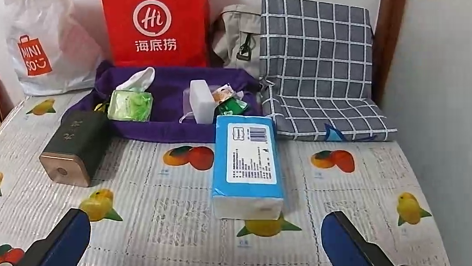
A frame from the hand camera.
For my lab report, what is the width of the blue-and-white tissue pack @ (x=246, y=167) in inches? Format: JSON
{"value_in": 3.5}
Depth-wise, the green tissue packet @ (x=128, y=105) or the blue-and-white tissue pack @ (x=246, y=167): which comes first? Format: JSON
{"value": "blue-and-white tissue pack"}
Please tell me the depth of the purple cloth tray @ (x=167, y=89) as seen from the camera. In inches, please. Format: JSON
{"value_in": 23.9}
What is the distance between the green tissue packet @ (x=128, y=105) and the purple cloth tray @ (x=167, y=89), measured point to point in inches? Format: JSON
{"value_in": 6.1}
